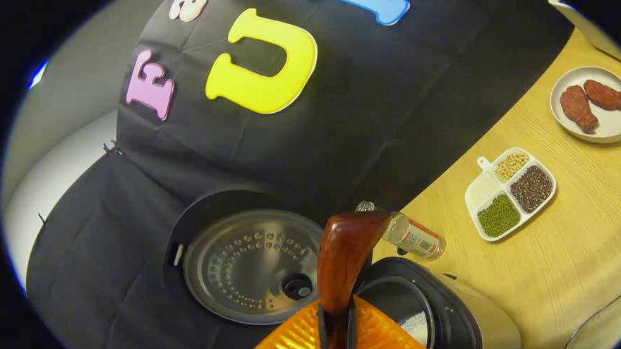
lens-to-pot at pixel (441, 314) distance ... 13 cm.
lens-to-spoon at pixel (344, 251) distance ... 9 cm.
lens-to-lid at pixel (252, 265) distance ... 25 cm.
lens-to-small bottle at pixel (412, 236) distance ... 35 cm.
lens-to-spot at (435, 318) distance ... 13 cm.
